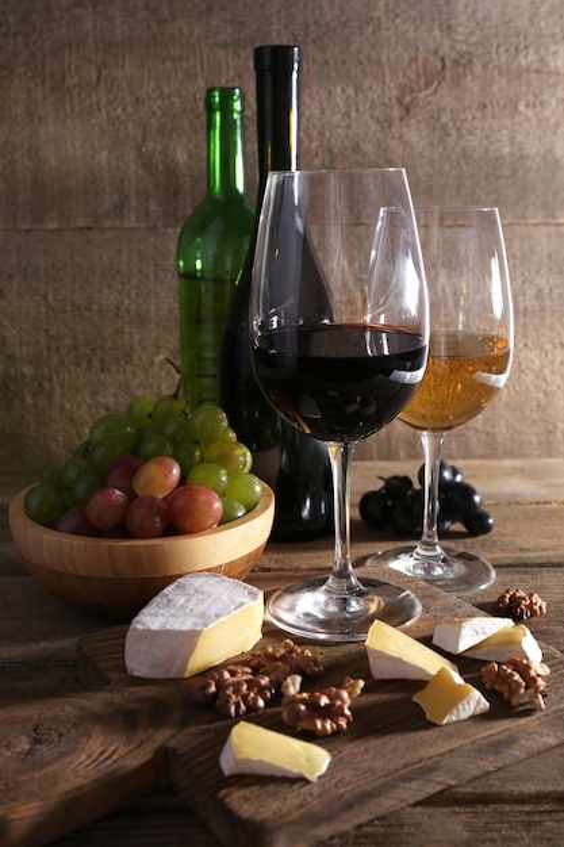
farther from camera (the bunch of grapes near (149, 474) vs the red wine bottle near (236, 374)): The red wine bottle.
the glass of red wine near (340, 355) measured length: 237 mm.
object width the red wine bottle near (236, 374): 69 mm.
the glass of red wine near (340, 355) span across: 86 mm.
